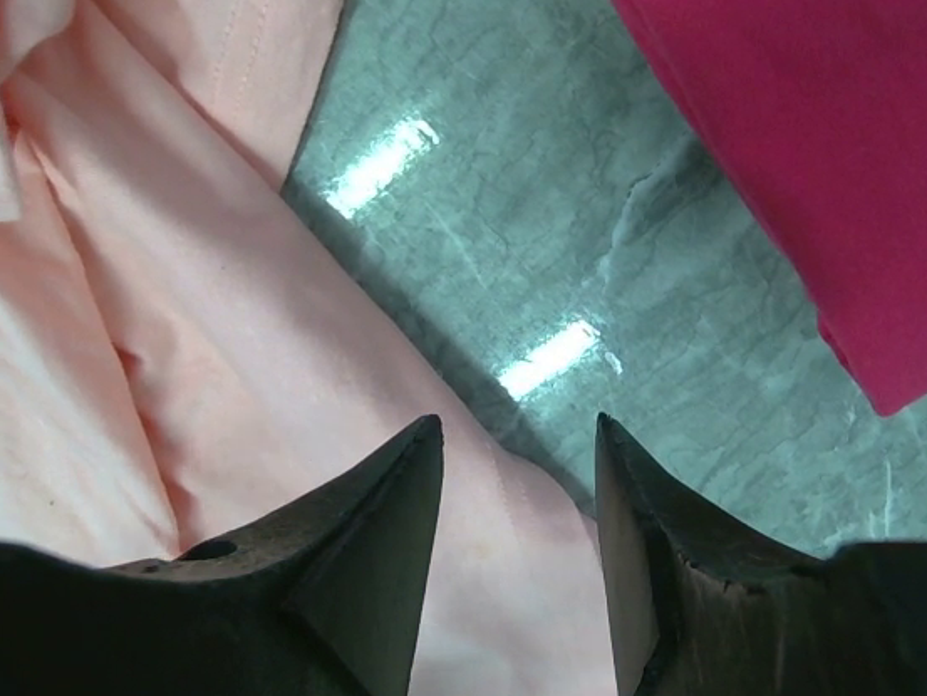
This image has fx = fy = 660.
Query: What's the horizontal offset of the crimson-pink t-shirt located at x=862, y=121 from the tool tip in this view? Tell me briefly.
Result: Just about 2.9 inches to the right.
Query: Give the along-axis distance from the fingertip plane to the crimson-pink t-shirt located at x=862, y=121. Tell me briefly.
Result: 1.8 inches in the pointing direction.
